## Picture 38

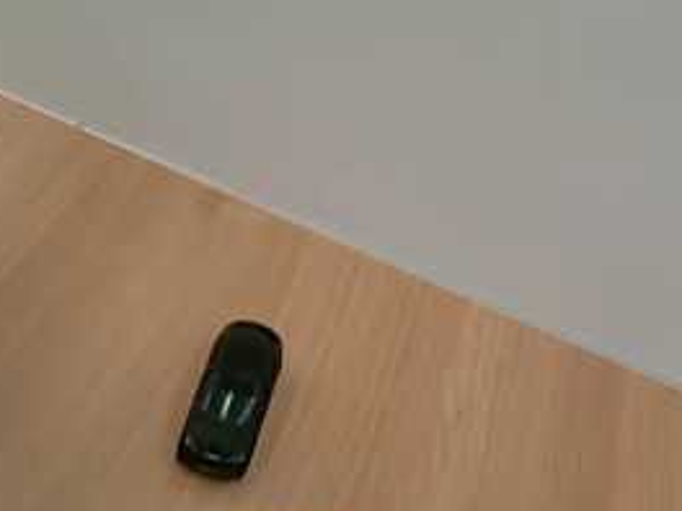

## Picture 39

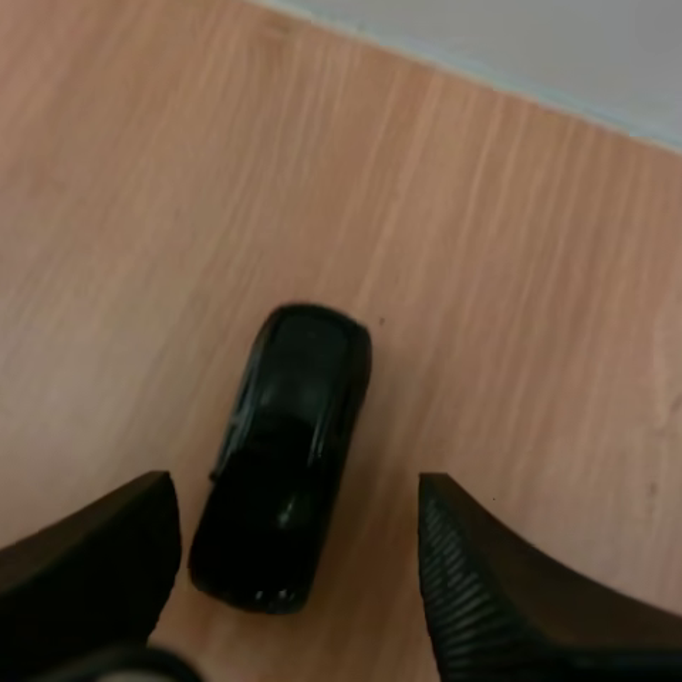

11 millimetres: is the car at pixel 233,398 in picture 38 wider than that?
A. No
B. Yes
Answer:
B
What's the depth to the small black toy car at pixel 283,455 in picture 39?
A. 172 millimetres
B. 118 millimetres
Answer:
B
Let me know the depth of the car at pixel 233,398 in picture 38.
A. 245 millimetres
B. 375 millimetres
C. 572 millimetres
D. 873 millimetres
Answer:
B
